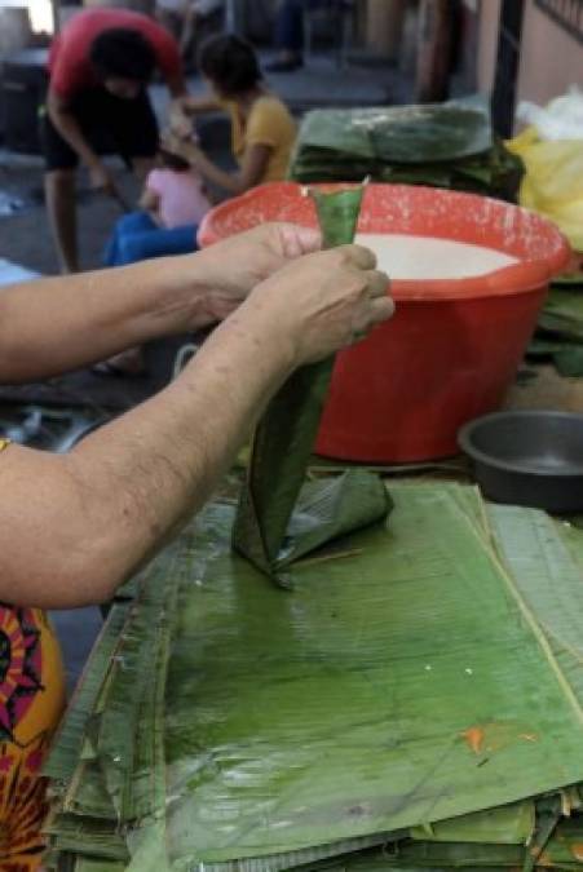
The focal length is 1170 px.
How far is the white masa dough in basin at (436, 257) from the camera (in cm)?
222.5
